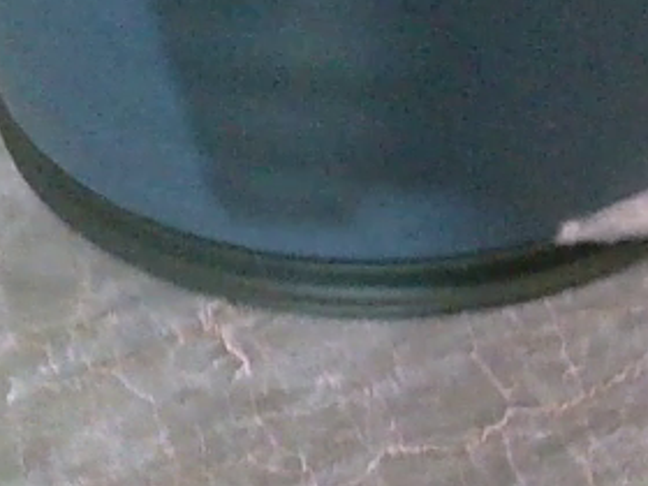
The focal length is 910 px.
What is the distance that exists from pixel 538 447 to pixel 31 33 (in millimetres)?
128

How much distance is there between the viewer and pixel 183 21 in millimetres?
162

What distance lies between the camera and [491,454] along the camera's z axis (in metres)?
0.178

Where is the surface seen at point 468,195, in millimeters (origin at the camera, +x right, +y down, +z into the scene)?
(29, -10, 182)

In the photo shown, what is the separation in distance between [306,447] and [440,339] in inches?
1.50

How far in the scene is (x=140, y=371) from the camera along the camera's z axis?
202 mm

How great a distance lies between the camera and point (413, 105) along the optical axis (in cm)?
16.6

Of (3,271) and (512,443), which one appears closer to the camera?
(512,443)

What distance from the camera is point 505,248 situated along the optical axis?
19.6cm

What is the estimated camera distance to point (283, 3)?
15.3 centimetres

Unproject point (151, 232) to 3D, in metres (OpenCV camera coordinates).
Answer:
(-0.038, -0.002, 0.213)

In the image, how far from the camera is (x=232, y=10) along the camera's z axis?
6.17 inches

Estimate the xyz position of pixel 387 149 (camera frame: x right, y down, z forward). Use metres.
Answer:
(0.013, -0.018, 0.174)

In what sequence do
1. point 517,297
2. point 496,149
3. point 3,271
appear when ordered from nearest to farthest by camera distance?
point 496,149, point 517,297, point 3,271

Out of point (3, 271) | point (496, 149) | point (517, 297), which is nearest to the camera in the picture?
point (496, 149)

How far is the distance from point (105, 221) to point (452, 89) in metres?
0.096

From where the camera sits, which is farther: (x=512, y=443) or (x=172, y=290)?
(x=172, y=290)

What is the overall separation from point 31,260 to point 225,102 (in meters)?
0.080

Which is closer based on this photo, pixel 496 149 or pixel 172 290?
pixel 496 149

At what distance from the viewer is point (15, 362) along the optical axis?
0.208 meters

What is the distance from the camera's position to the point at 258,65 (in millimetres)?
164
